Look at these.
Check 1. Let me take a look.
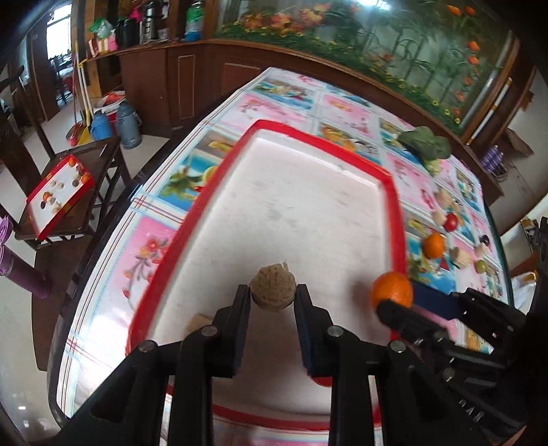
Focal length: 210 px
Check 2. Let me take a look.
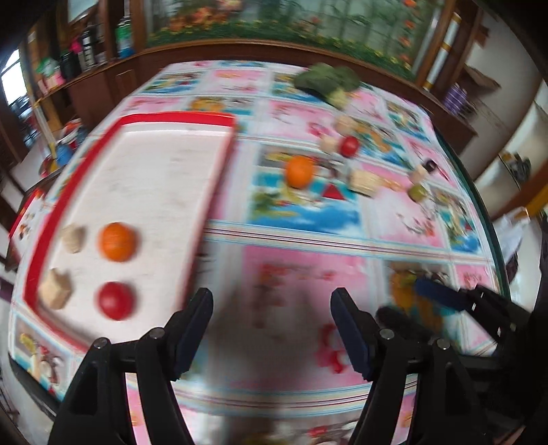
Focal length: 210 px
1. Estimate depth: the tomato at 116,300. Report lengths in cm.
approximately 12.1 centimeters
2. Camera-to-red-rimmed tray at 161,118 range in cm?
approximately 23.9 centimeters
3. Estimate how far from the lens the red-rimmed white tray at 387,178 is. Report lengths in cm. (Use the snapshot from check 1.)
approximately 24.8 centimeters
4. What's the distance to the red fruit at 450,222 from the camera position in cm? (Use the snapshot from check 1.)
approximately 25.6 centimeters
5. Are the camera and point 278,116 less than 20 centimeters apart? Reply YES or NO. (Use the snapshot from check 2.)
NO
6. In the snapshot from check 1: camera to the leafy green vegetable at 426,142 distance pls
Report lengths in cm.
approximately 33.5 centimeters
